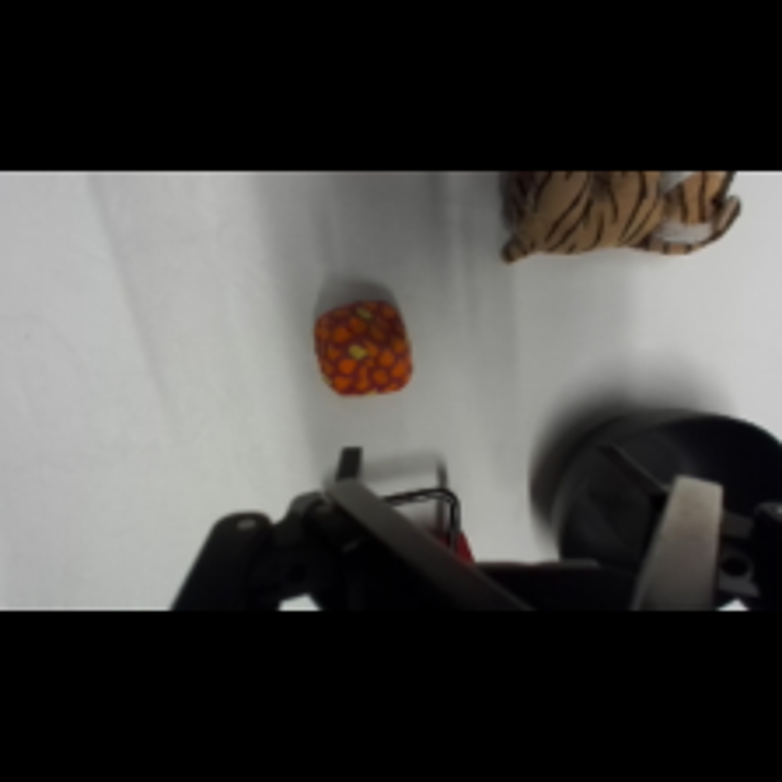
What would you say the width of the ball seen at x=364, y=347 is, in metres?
0.060 metres.
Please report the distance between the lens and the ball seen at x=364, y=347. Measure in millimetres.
258 millimetres.
